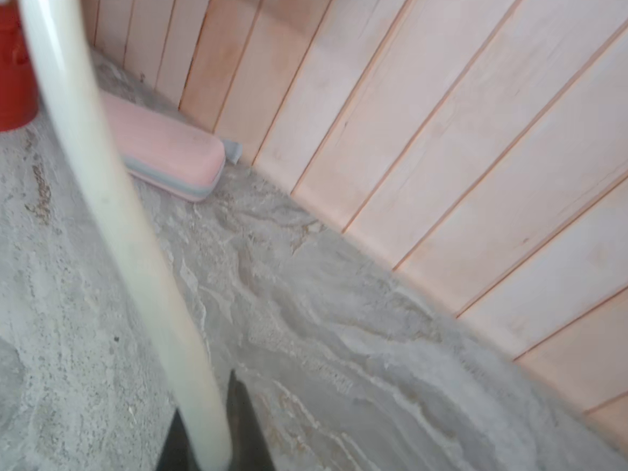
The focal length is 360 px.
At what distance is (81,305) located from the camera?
0.230 meters

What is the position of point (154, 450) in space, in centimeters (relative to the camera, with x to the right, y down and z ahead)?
(-9.4, 11.8, 20.6)

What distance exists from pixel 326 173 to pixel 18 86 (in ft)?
1.114

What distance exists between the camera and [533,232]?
40.8 cm

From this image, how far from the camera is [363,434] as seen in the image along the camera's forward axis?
0.289 m

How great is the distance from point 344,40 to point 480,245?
24.1 centimetres

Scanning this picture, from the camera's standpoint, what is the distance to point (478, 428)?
34.9 cm

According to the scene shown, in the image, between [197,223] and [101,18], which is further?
[101,18]

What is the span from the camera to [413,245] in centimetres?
45.1

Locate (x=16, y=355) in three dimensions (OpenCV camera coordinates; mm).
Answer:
(-183, 72, 191)

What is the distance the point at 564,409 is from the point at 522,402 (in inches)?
1.86

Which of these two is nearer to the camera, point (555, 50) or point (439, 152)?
point (555, 50)

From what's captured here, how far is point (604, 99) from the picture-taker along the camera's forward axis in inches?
13.74

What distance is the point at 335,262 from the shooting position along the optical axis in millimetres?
395

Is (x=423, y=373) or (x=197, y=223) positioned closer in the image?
(x=197, y=223)

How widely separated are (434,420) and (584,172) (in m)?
0.232

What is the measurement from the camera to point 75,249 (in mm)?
252

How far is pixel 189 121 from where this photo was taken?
0.451 m

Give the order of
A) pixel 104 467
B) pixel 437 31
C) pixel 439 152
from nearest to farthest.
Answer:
1. pixel 104 467
2. pixel 437 31
3. pixel 439 152

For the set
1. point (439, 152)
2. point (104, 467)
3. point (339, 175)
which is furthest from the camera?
point (339, 175)

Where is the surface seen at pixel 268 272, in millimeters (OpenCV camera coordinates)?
(-45, 32, 340)

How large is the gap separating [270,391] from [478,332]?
0.250 metres

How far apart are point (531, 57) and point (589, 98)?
0.170 ft
